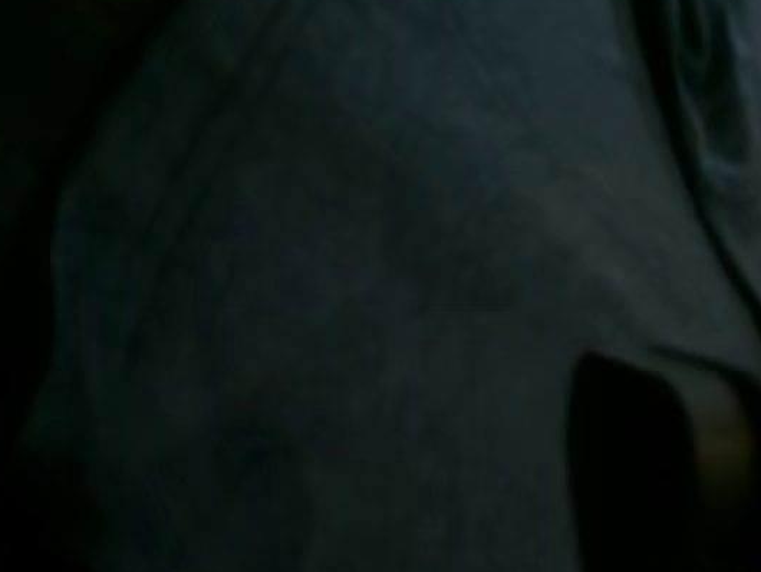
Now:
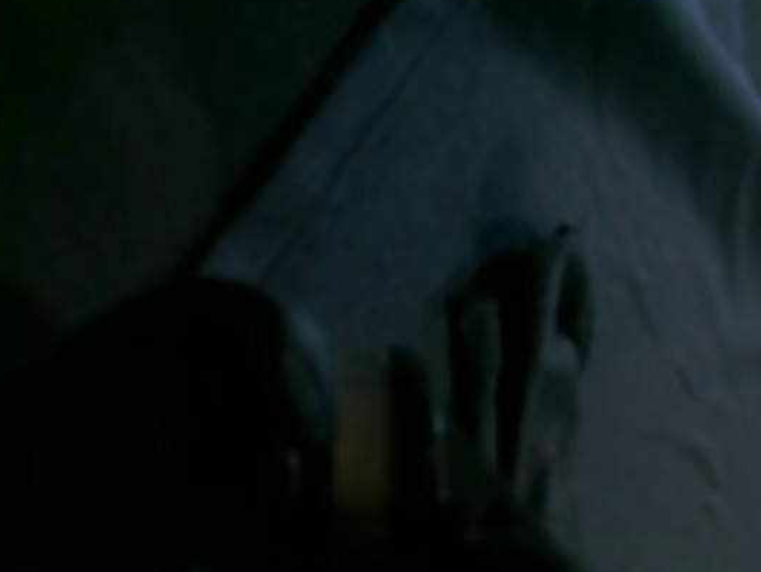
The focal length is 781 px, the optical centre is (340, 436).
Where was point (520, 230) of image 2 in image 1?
out of view
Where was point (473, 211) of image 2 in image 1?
out of view
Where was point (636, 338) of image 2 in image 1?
out of view
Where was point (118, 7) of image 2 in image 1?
out of view
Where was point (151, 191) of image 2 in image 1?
out of view
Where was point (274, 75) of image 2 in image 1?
out of view
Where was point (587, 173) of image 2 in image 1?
out of view
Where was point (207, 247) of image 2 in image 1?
out of view
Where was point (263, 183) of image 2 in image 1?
out of view
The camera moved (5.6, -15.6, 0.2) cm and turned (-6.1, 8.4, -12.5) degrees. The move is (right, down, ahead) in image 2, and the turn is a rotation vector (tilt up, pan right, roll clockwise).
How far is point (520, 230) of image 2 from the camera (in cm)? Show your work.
Match in image 1: out of view, so can't triangulate
Estimated depth ≈ 24.7 cm
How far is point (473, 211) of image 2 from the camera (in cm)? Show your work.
Match in image 1: out of view, so can't triangulate
Estimated depth ≈ 22.7 cm
